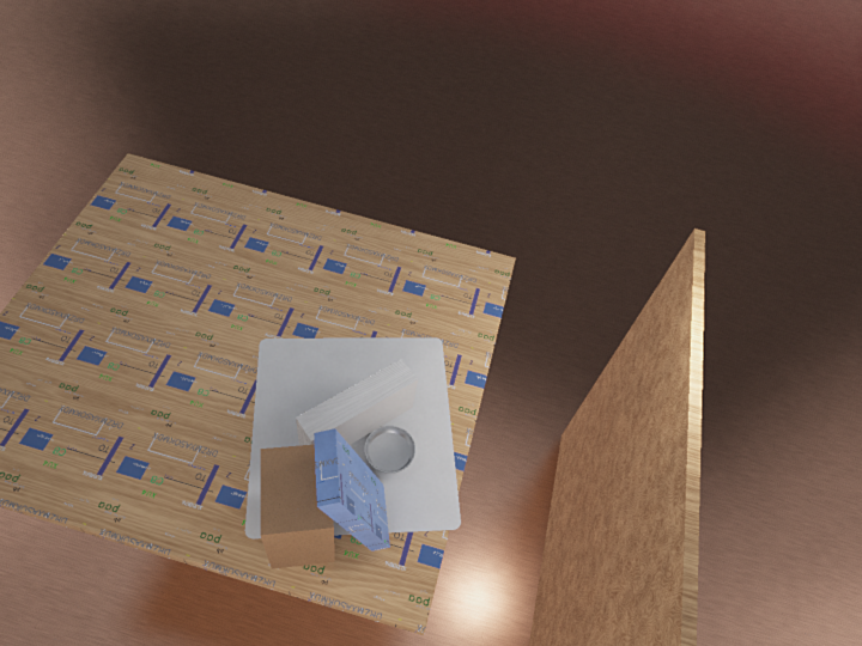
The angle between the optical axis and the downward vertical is 35°.
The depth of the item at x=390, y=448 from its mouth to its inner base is 12 millimetres.
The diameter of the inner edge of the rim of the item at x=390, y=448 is 84 millimetres.
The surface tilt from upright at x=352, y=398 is 90°.
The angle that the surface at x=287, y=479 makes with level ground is 0°.
